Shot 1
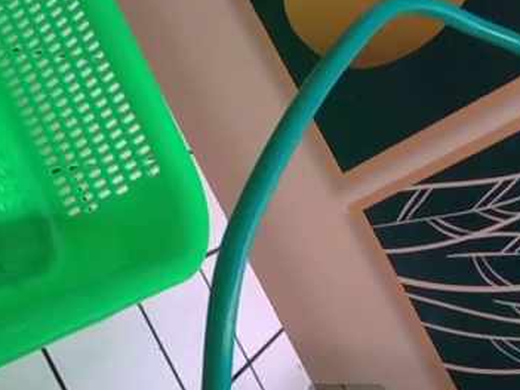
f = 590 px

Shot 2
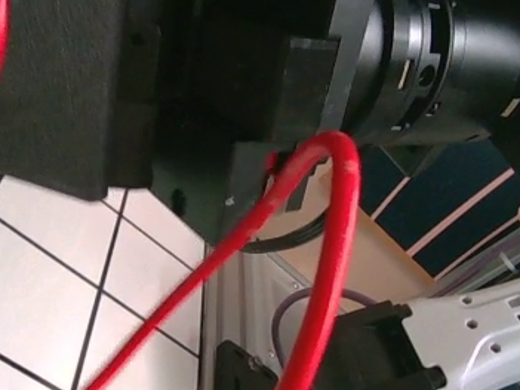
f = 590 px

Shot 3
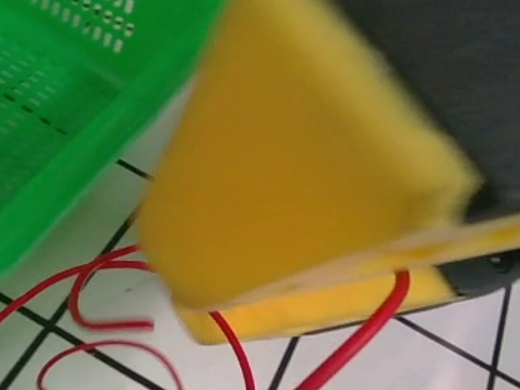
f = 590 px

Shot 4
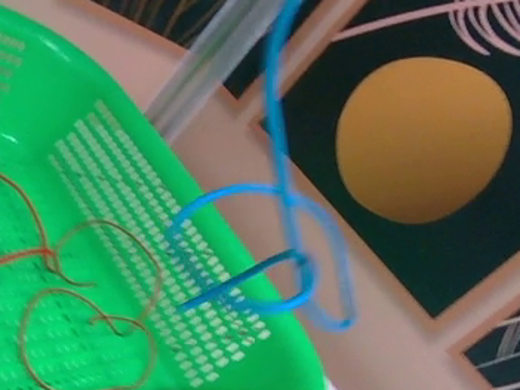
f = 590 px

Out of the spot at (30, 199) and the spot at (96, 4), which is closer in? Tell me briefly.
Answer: The spot at (30, 199) is the nearer one.
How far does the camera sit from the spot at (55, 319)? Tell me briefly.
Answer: 36.9 centimeters.
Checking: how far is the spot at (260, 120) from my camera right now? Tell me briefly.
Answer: The camera is 73.6 centimeters from the spot at (260, 120).
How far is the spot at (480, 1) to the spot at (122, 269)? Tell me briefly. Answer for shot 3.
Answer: Around 24.0 centimeters.
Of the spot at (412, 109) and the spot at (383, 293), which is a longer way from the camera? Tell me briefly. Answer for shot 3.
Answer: the spot at (383, 293)
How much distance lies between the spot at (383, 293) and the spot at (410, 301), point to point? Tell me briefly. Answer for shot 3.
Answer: Around 0.7 centimeters.
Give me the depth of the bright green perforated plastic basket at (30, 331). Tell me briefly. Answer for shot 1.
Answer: About 19.8 centimeters.
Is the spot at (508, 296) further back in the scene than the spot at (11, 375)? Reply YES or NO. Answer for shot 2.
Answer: YES.
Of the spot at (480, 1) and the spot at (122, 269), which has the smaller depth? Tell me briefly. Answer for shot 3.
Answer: The spot at (480, 1) is in front.
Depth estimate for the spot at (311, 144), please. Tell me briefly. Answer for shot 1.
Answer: Roughly 61.7 centimeters.
